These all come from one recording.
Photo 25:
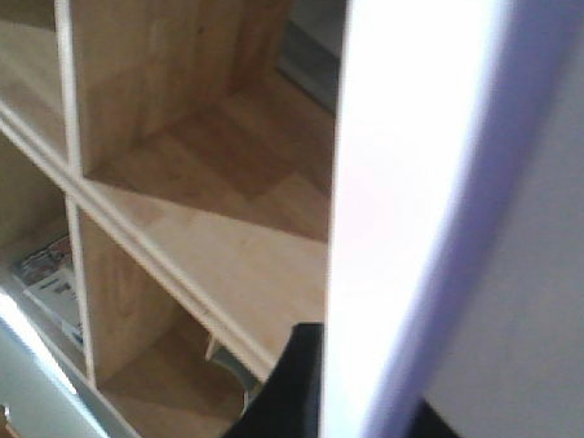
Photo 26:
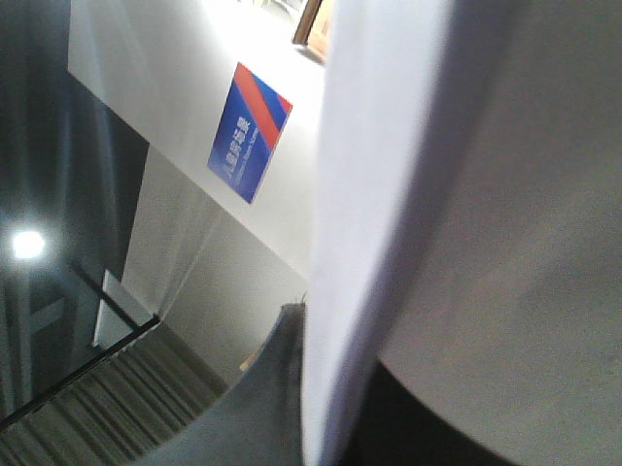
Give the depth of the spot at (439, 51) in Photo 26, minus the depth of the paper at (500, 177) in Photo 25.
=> 4.8 cm
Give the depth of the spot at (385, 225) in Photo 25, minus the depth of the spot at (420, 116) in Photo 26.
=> -2.8 cm
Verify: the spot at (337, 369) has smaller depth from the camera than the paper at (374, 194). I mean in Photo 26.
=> yes
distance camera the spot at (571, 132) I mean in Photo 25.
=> approximately 32.0 cm
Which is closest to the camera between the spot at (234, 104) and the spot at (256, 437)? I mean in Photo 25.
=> the spot at (256, 437)
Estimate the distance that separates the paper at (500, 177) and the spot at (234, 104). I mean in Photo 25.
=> approximately 70.9 cm
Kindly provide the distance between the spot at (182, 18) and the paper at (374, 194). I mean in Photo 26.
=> approximately 213.9 cm
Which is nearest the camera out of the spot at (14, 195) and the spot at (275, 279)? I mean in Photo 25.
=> the spot at (275, 279)
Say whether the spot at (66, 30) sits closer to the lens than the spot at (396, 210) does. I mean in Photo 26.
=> no
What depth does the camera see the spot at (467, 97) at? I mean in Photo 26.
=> approximately 20.1 cm
